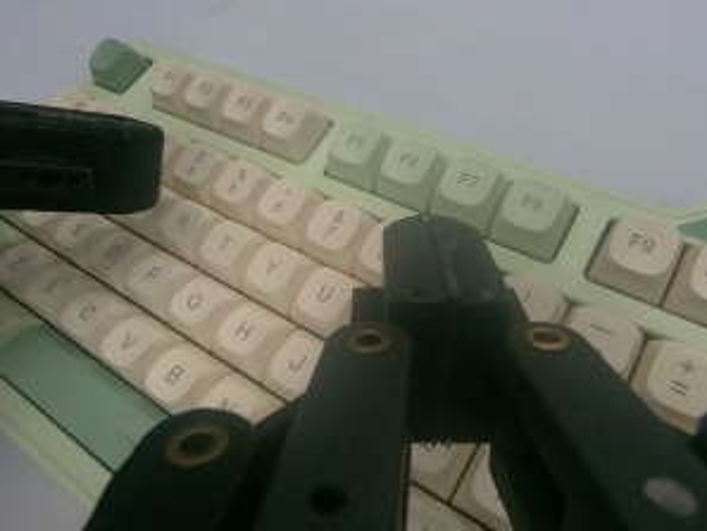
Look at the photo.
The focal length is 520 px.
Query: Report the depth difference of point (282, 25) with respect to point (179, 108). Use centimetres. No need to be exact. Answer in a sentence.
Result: The additional distance from the camera to point (282, 25), beyond point (179, 108), is 8cm.
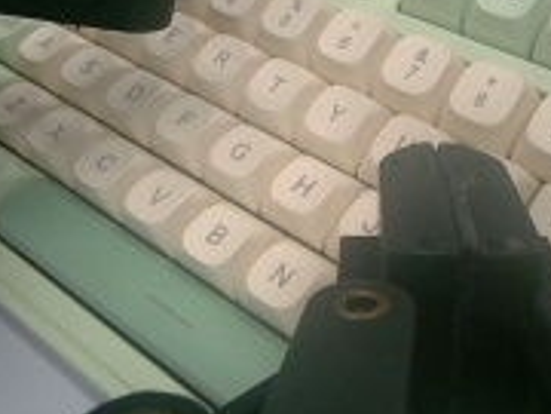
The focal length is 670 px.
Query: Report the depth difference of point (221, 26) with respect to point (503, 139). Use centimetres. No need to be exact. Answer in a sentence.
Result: The additional distance from the camera to point (221, 26), beyond point (503, 139), is 5cm.
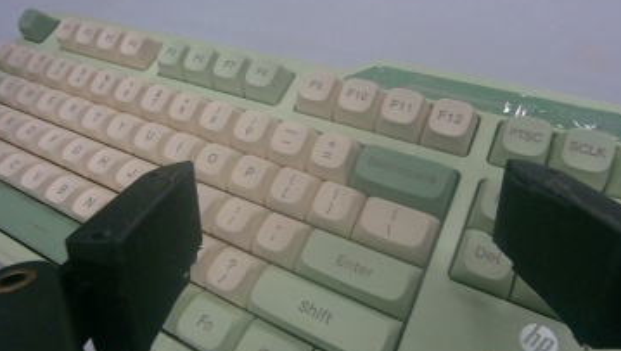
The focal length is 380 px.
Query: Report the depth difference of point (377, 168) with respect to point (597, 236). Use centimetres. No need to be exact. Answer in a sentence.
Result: The additional distance from the camera to point (377, 168), beyond point (597, 236), is 7cm.
